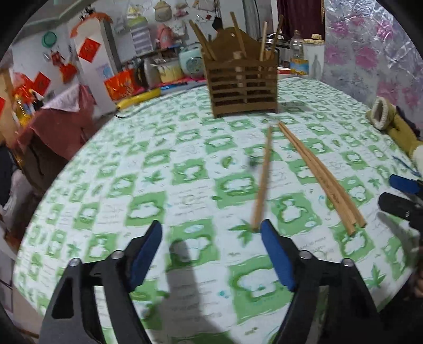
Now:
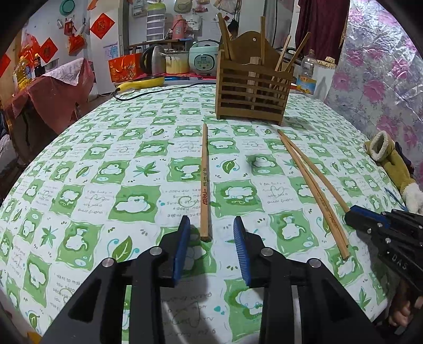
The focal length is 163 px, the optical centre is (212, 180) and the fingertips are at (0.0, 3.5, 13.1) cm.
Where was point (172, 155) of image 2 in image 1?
[174, 161]
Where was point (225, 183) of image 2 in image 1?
[225, 177]
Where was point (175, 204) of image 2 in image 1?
[180, 204]
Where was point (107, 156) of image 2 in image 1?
[117, 172]
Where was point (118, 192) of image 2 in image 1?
[130, 202]
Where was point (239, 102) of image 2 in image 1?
[231, 98]
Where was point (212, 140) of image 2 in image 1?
[211, 140]
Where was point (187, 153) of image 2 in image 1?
[188, 157]
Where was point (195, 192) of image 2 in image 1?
[197, 190]
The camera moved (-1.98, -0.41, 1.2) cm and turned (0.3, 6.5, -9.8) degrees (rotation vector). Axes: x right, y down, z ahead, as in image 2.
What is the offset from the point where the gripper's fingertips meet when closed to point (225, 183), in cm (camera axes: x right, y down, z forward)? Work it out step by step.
In image 1: (225, 177)
Lens distortion: small
Without the rotation = (225, 177) rotated by (-0.3, -6.5, 9.8) degrees = (207, 179)
Parallax in x = 207 - 225 = -18 px
Pixels from centre = 207 - 212 = -5 px
Depth = (focal length * move right - pixels from centre * move ahead) / parallax = (163 * (-1.98) - (-5) * 1.2) / (-18) = (-322.74 - (-6)) / (-18) = -316.74 / (-18) = 17.6 cm
Right of the camera = (x - centre x) * depth / focal length = (225 - 212) * 17.6 / 163 = 1.4 cm
Down from the camera = (y - centre y) * depth / focal length = (183 - 180) * 17.6 / 163 = 0.3 cm
Offset = (right, down, depth) - fingertips = (1.4, 0.3, 17.6) - (0.0, 3.5, 13.1) = (1.4, -3.2, 4.5) cm
Between the fingers? no
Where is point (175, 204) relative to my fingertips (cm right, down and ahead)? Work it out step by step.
In image 1: (180, 204)
Lens distortion: small
Without the rotation = (180, 204) rotated by (-0.3, -6.5, 9.8) degrees = (156, 198)
Parallax in x = 156 - 175 = -19 px
Pixels from centre = 156 - 212 = -56 px
Depth = (focal length * move right - pixels from centre * move ahead) / parallax = (163 * (-1.98) - (-56) * 1.2) / (-19) = (-322.74 - (-67.2)) / (-19) = -255.54 / (-19) = 13.4 cm
Right of the camera = (x - centre x) * depth / focal length = (175 - 212) * 13.4 / 163 = -3.0 cm
Down from the camera = (y - centre y) * depth / focal length = (204 - 180) * 13.4 / 163 = 2.0 cm
Offset = (right, down, depth) - fingertips = (-3.0, 2.0, 13.4) - (0.0, 3.5, 13.1) = (-3.0, -1.5, 0.3) cm
Between the fingers? maybe
